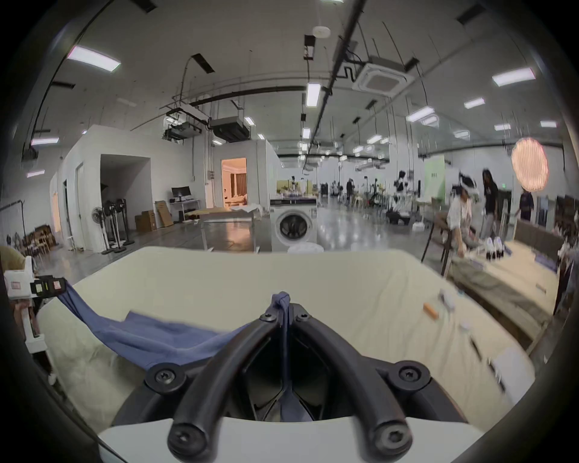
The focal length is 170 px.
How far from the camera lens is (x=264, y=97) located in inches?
241.26

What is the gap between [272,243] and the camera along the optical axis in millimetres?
2221

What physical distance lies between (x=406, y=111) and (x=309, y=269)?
829.6 centimetres

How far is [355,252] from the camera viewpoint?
0.982 meters

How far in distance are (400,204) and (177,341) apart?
209.21 inches

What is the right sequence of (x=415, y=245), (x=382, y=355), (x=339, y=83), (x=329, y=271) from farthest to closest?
(x=339, y=83)
(x=415, y=245)
(x=329, y=271)
(x=382, y=355)

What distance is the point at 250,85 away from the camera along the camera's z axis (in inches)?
189.64

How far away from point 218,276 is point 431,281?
99.4 centimetres

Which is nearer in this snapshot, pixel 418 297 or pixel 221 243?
pixel 418 297

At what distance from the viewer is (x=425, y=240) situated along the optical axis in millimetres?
2846

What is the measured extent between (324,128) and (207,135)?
20.092ft

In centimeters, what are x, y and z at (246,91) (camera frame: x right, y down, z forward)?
(-117.8, -383.1, 354.9)

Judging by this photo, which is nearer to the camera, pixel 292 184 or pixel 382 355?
pixel 382 355

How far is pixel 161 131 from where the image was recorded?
459.4 centimetres

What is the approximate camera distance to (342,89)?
17.183ft

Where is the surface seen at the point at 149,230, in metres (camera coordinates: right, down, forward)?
(-4.448, -0.039, 4.251)

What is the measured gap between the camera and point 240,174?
22.645 feet

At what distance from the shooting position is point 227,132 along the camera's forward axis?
5.285m

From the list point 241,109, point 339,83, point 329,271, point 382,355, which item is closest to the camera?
point 382,355

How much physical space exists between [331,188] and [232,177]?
476.5cm

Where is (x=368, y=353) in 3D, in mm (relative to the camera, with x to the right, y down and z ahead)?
(195, 302, 327)

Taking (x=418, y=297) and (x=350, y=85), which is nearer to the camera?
(x=418, y=297)

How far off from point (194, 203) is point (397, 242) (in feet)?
22.121
